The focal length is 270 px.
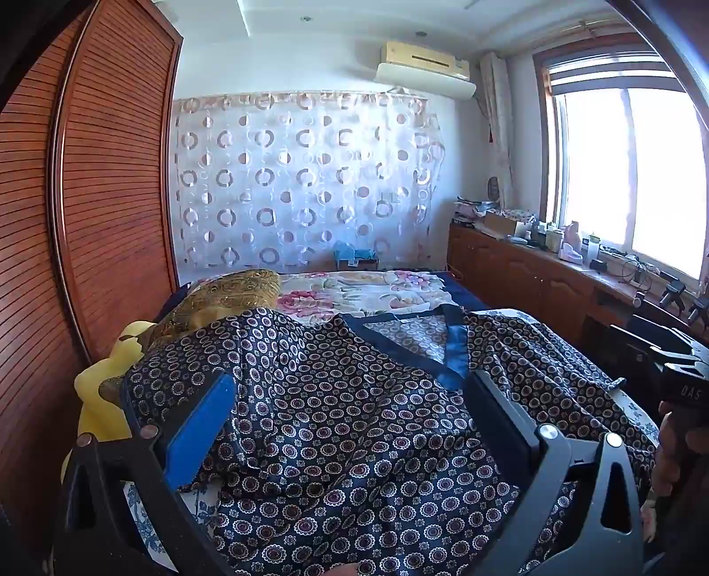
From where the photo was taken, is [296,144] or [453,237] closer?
[296,144]

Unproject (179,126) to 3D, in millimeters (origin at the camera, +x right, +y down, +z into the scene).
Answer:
(-1286, -1309, 1490)

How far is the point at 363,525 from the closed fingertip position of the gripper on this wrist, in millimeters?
134

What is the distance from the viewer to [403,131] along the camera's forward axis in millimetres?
1839

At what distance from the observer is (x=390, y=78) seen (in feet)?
5.207

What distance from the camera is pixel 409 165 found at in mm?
1947

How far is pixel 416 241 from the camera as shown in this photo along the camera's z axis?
2191mm

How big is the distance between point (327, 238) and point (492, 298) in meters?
1.305

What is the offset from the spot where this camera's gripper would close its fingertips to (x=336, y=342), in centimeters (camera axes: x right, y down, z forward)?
(-1.6, 3.0, 26.8)

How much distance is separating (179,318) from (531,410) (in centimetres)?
49.8

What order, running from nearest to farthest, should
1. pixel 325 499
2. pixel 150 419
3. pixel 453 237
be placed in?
pixel 325 499
pixel 150 419
pixel 453 237

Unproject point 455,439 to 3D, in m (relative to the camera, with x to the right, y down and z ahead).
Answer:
(0.106, 0.138, 0.228)

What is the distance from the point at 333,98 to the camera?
5.454 ft

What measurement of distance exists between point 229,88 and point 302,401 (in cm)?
223.8

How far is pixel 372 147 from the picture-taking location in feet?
6.114

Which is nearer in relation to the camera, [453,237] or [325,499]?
[325,499]

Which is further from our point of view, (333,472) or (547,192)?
(547,192)

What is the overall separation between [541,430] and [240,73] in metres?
2.391

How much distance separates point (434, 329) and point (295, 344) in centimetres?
23.4

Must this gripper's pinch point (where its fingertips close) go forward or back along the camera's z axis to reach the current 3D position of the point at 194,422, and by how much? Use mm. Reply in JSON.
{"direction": "back", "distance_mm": 61}

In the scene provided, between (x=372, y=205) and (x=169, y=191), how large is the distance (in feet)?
5.264

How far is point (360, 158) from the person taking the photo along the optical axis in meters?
1.885

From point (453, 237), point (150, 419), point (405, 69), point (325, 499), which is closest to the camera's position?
point (325, 499)

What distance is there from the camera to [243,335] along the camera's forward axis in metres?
0.301

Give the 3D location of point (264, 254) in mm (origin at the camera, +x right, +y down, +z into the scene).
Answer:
(-637, -340, 2022)

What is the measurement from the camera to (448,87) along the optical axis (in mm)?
1612

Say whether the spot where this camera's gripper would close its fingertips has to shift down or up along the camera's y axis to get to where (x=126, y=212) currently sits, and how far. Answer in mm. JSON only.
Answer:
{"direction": "up", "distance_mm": 334}
